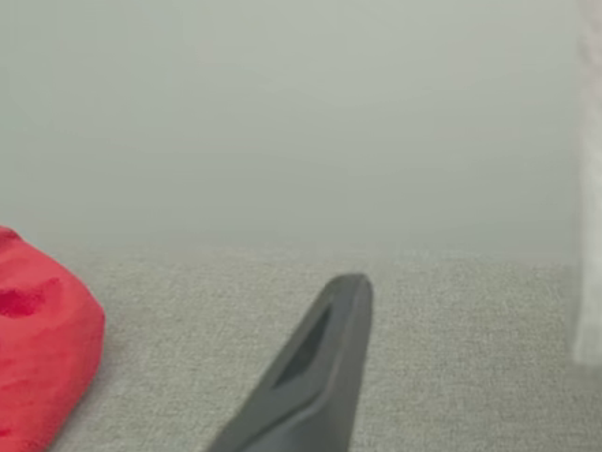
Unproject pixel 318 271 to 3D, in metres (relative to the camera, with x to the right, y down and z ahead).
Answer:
(0.011, 0.027, 0.414)

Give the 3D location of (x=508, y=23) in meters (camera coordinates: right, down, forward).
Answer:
(0.178, -0.181, 0.572)

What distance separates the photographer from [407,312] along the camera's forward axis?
1.176ft

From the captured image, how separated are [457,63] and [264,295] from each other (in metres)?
0.327

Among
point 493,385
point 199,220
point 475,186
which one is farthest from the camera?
point 199,220

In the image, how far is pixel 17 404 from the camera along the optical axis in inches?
11.50

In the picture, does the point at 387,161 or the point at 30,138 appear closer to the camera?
the point at 387,161

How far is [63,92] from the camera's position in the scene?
2.397 feet

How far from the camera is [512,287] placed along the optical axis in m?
0.374

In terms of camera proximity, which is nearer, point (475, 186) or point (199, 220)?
point (475, 186)

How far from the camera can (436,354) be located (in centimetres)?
32.1

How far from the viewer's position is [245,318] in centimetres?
37.0

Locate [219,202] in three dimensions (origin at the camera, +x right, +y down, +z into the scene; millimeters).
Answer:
(-75, -22, 716)

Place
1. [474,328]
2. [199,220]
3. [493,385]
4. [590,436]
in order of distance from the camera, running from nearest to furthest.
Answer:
[590,436] → [493,385] → [474,328] → [199,220]

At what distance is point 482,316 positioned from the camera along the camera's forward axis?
348mm

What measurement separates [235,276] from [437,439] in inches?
7.15

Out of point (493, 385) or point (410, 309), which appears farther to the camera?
point (410, 309)

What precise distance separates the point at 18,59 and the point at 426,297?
1.697 feet

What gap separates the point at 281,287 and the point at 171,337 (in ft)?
0.219

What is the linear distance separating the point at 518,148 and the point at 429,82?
104 millimetres

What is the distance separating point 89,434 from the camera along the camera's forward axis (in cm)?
30.3

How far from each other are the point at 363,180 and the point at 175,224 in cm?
19.5

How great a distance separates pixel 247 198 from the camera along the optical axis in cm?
70.6
